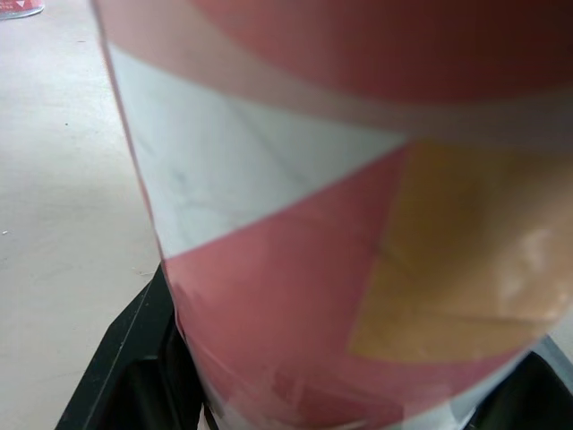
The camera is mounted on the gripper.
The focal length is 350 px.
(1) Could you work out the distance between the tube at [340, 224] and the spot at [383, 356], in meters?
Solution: Approximately 0.024 meters.
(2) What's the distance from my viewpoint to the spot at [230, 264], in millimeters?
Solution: It's 64 millimeters away.
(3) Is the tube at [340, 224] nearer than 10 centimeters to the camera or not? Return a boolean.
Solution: true
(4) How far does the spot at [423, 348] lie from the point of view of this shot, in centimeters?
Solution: Maybe 6.1 centimeters.
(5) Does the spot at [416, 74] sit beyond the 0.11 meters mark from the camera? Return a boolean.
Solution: false
